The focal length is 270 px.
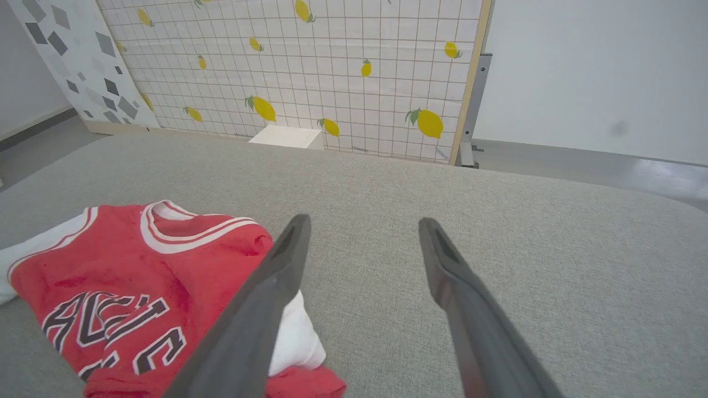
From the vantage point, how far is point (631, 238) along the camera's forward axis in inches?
11.24

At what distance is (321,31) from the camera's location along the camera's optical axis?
0.775 meters

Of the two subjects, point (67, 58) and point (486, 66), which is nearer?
point (486, 66)

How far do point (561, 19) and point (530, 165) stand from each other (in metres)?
0.477

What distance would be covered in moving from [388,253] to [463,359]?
0.674 feet

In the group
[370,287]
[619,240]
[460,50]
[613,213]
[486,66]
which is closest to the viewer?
[370,287]

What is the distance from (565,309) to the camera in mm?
224

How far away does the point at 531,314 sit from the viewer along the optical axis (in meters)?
0.221

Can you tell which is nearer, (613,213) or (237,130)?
(613,213)

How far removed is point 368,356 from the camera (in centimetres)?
20.4

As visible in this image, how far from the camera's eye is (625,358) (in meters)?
0.194

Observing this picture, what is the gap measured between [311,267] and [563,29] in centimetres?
99.0

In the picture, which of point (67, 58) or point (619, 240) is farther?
point (67, 58)

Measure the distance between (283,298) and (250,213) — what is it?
0.872ft

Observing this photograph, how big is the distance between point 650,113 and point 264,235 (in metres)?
1.219

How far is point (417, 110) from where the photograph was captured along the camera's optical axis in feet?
2.778

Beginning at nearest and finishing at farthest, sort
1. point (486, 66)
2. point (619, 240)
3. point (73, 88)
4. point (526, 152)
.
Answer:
1. point (619, 240)
2. point (486, 66)
3. point (526, 152)
4. point (73, 88)

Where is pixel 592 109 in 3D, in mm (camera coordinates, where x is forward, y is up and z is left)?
(877, 288, -776)

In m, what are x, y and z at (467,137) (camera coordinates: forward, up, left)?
(1.040, 0.227, -0.427)

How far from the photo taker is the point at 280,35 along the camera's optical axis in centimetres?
81.4

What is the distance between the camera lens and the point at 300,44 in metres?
0.815

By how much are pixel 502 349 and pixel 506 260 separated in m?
0.233

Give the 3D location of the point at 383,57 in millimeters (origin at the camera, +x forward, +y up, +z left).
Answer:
(776, 399, -80)
